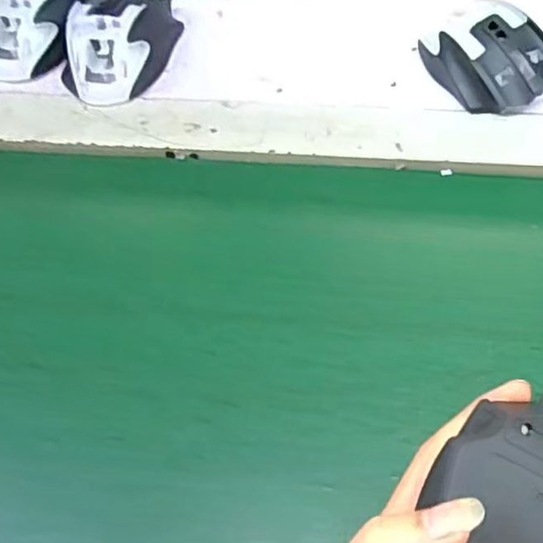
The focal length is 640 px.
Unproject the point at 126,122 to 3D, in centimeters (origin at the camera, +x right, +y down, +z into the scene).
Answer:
(-9.7, -10.5, 51.2)

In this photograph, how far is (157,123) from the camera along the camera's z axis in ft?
1.663

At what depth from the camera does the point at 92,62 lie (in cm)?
53.0

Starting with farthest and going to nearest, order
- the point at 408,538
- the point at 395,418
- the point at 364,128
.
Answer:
1. the point at 364,128
2. the point at 395,418
3. the point at 408,538

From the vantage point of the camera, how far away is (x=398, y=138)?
1.488 feet

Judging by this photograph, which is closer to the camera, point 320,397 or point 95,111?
point 320,397

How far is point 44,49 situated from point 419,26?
0.939ft

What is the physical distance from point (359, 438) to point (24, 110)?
0.359 metres

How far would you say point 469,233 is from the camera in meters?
0.406

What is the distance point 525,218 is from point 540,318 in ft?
0.251

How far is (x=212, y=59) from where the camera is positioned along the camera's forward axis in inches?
20.98

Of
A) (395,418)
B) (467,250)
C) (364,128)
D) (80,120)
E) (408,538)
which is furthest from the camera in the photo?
(80,120)

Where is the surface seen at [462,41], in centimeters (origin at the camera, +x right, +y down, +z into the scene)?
(13.5, -16.1, 45.0)

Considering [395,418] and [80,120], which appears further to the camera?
[80,120]

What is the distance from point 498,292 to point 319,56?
244 mm

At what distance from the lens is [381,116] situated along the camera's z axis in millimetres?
468

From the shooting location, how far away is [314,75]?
1.655 ft

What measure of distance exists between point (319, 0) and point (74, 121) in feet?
0.710

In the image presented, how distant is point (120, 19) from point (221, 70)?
0.078 m

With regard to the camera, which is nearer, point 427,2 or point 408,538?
point 408,538

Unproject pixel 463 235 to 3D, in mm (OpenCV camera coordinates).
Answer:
(125, -24, 407)

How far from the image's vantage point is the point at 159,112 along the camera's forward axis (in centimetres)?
51.3

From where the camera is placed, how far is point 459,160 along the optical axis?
0.434 m
